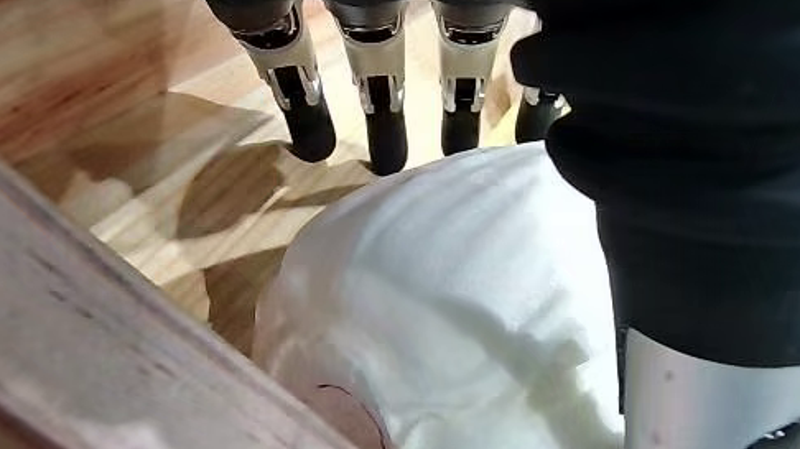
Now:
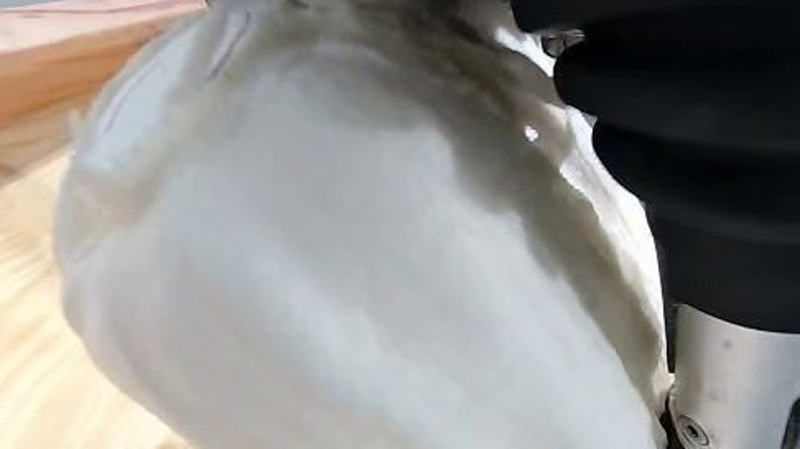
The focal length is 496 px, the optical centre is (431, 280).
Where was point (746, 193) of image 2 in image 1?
on the gripper
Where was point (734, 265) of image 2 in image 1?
on the gripper
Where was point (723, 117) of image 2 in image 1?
on the gripper
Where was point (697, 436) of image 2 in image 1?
on the gripper
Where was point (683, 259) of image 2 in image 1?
on the gripper
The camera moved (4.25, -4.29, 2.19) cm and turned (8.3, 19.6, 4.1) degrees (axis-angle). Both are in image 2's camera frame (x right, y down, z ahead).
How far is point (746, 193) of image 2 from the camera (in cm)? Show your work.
Same point in image 1: it moves with the camera, so can't triangulate
Depth: about 5.4 cm
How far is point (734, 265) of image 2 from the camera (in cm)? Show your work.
Same point in image 1: it moves with the camera, so can't triangulate
Depth: about 6.2 cm
